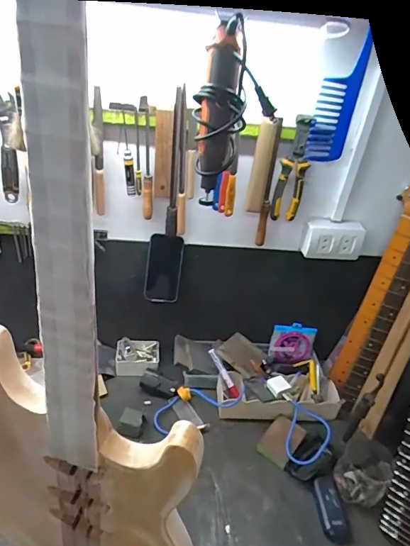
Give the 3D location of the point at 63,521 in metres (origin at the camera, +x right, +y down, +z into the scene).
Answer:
(-0.190, 0.333, 0.540)

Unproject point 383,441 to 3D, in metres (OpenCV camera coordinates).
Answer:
(0.417, 0.394, 0.942)

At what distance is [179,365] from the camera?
954 millimetres

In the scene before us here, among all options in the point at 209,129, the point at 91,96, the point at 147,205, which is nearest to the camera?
the point at 209,129

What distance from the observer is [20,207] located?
822 millimetres

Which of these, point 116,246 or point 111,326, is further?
point 111,326

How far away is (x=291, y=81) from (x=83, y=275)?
53.9 centimetres

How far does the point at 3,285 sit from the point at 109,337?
27.1 centimetres

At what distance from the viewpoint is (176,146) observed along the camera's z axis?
73.7 centimetres

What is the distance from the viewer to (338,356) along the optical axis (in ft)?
3.307

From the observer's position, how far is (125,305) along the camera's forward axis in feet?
3.219

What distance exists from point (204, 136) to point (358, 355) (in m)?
0.639

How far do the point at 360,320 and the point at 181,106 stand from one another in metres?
0.620

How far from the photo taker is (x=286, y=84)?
670mm

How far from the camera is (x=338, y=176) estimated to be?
817mm

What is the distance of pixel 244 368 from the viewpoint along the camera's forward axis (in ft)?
3.083

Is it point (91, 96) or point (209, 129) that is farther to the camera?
point (91, 96)

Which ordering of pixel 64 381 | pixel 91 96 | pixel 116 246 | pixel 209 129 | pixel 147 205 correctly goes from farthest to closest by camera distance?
pixel 116 246 > pixel 147 205 > pixel 91 96 > pixel 209 129 > pixel 64 381

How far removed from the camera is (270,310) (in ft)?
3.410

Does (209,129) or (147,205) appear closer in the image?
(209,129)

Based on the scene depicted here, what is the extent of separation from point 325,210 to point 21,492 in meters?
0.736

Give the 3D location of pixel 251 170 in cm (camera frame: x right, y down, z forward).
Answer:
(8.9, -19.6, 77.1)

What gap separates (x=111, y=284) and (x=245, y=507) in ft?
1.792
